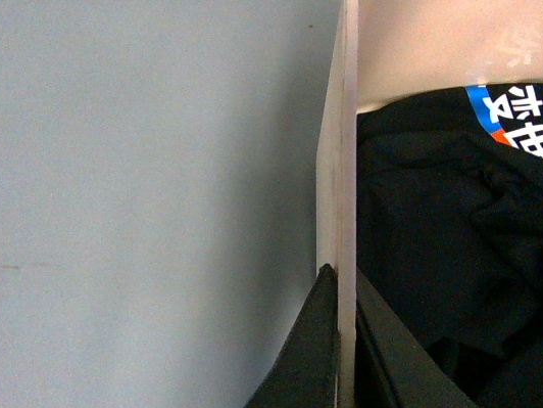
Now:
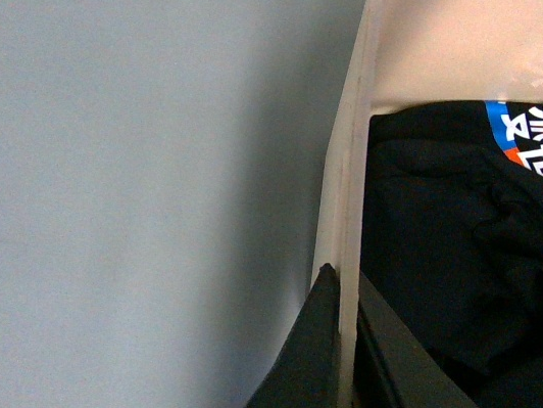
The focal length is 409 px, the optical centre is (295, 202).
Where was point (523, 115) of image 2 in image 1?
[503, 95]
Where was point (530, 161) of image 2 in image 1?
[516, 140]
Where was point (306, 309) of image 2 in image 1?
on the gripper
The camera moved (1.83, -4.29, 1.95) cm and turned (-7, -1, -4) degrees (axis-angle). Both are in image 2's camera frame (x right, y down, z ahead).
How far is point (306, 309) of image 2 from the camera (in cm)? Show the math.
In image 1: it moves with the camera, so can't triangulate
Estimated depth ~ 7.9 cm
